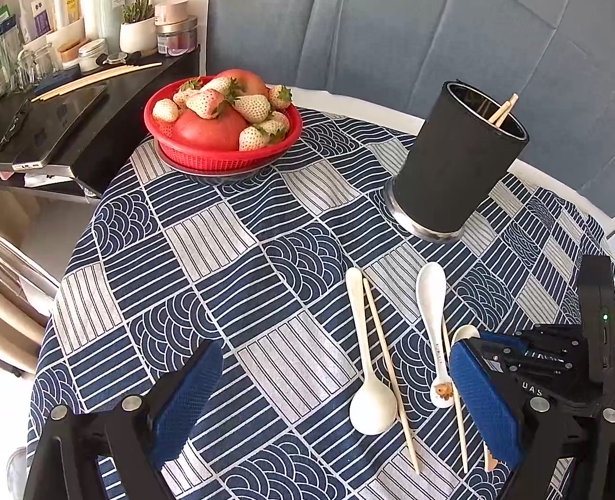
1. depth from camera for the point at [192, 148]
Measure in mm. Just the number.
237
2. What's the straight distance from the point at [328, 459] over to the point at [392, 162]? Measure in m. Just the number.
0.376
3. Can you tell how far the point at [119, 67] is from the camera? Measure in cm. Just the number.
34.3
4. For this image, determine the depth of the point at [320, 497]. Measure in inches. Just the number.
6.6
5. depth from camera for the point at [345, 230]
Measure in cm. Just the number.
31.4
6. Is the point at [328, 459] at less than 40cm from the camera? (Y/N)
Y
